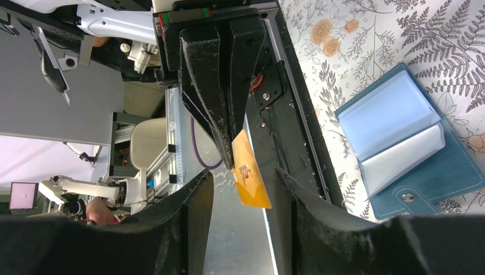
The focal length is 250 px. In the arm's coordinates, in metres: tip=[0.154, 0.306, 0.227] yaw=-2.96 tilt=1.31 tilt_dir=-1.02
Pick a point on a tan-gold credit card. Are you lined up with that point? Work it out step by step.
Tan-gold credit card: at (248, 180)
Going straight down, the gripper lands at: (385, 183)
Gap right in the picture ≈ -0.023 m
Gap up in the picture ≈ -0.003 m
Picture right, in the arm's axes = (cos(yaw), sin(yaw)) = (cos(-2.96), sin(-2.96)) = (-0.984, -0.181)
Picture up, in the arm's axes = (-sin(yaw), cos(yaw)) = (0.181, -0.984)
Move = gap right * picture right + gap up * picture up = -0.023 * (-0.984, -0.181) + (-0.003) * (0.181, -0.984) = (0.022, 0.007) m
Goal = tip + move = (0.154, 0.306) + (0.022, 0.007) = (0.176, 0.313) m
Distance to move = sqrt(0.022^2 + 0.007^2) = 0.023 m
Lined up (within 0.02 m)? 0.023 >= 0.02, so no
